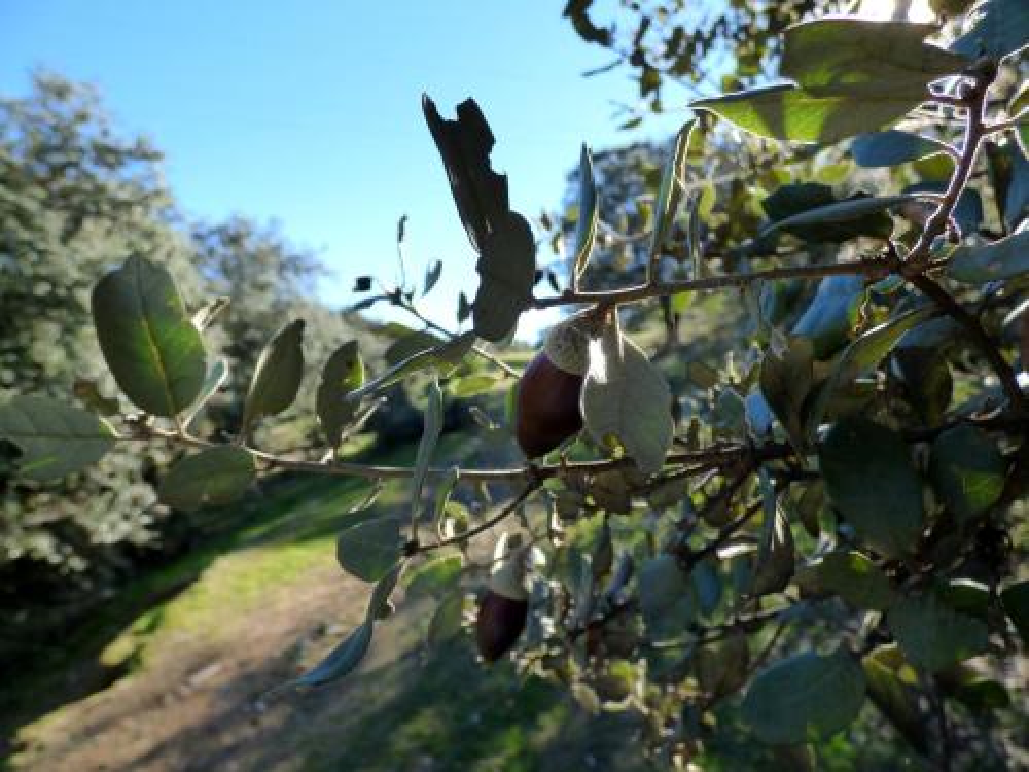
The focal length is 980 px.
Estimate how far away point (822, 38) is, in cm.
14.8
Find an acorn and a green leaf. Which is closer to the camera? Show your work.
Acorn: pixel (552, 390), depth: about 20.5 cm
Green leaf: pixel (807, 112), depth: about 16.2 cm
Comparison: 16.2 < 20.5
Closer: green leaf
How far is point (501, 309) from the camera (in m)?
0.163
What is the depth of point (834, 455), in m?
0.220
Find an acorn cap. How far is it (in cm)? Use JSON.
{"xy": [571, 342], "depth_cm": 19.1}
